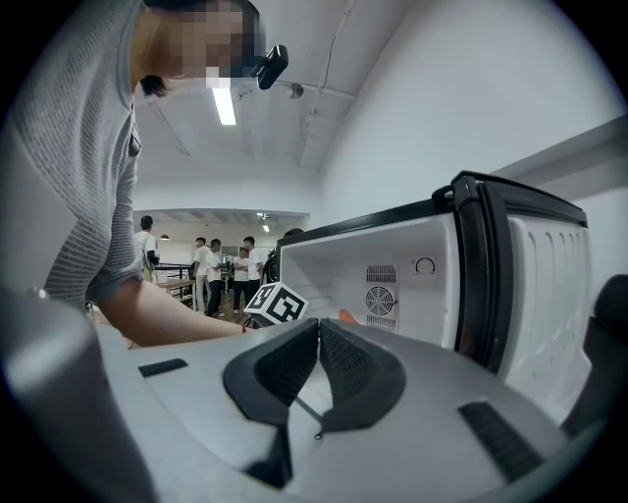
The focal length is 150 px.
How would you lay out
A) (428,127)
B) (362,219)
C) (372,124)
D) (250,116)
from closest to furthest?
(362,219)
(428,127)
(372,124)
(250,116)

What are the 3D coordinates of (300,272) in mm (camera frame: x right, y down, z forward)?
(-47, 73, 434)

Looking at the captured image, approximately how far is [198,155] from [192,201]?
967 millimetres

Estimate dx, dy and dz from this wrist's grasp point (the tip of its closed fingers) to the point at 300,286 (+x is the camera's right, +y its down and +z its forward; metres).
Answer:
(-0.040, 0.061, 0.324)

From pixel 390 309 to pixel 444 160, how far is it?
2.574 ft

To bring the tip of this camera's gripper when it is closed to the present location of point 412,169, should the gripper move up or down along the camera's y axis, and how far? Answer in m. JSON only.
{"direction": "up", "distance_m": 0.540}

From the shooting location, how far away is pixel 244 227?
14.081 ft

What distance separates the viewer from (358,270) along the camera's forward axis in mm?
451

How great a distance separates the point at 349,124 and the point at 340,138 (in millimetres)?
310

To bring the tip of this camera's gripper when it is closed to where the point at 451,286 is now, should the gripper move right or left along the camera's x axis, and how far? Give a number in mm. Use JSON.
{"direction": "right", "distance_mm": 158}

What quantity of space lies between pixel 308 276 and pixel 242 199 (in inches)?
95.48

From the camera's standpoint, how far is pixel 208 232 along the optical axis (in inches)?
157.49

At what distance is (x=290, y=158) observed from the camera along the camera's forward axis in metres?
2.593

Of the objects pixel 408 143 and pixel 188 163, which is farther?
pixel 188 163

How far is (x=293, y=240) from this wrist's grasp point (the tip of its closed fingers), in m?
0.270

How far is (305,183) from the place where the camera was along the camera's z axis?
8.643 feet

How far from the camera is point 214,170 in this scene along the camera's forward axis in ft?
7.246

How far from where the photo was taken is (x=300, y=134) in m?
2.020

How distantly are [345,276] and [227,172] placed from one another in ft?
9.404

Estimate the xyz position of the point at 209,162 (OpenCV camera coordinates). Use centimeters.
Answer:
(-199.1, -158.6, 218.4)

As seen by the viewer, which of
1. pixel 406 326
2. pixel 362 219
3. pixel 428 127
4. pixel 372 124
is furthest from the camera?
pixel 372 124

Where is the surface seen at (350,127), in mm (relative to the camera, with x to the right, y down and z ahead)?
(411, -1449, 1473)

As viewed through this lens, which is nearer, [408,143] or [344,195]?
[408,143]

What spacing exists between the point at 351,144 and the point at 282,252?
169.6 cm

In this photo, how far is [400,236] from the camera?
21.6 cm

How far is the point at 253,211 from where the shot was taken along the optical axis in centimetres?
243.6

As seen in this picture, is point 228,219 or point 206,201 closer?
point 206,201
